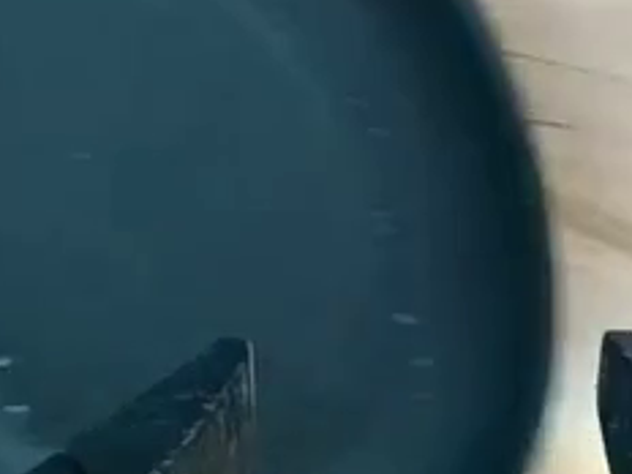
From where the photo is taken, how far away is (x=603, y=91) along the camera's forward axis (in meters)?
0.139

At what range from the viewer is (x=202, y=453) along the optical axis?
0.261 feet

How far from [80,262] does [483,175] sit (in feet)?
0.305

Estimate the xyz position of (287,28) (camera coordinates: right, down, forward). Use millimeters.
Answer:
(-5, -37, 156)

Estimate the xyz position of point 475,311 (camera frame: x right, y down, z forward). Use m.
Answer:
(0.029, 0.013, 0.158)

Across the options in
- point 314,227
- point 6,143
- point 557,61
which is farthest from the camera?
point 6,143

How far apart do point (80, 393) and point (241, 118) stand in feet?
0.270

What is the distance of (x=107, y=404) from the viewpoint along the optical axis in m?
0.205

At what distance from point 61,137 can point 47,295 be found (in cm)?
3.8

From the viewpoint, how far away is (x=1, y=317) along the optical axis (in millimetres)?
210

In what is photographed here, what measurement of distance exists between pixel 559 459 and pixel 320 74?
8.5 centimetres

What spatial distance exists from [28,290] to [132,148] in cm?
4.8

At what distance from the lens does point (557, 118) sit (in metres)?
0.144

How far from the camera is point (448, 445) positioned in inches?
6.67

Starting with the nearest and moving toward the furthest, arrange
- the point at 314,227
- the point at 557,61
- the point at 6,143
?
the point at 557,61 < the point at 314,227 < the point at 6,143

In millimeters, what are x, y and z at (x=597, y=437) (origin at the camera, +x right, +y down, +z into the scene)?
(52, 37, 162)

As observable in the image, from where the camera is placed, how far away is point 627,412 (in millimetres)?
93

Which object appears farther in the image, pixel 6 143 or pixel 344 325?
pixel 6 143

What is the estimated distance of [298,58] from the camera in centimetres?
15.7

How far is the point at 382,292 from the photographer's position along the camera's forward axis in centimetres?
16.5

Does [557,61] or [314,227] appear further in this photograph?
[314,227]

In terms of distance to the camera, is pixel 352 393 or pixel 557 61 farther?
pixel 352 393
